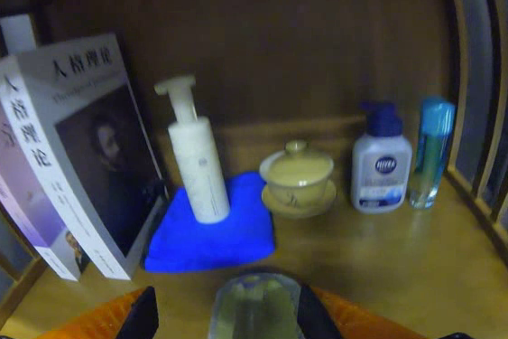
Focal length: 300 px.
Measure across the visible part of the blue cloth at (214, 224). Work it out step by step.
Actual size ≈ 12.7 cm
Edge pixels: (152, 238), (268, 213)
Size in the image = √((268 − 152)² + (238 − 213)²) = 119 px
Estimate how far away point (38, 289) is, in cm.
27.3
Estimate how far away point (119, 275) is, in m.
0.277
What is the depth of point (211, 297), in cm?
24.8
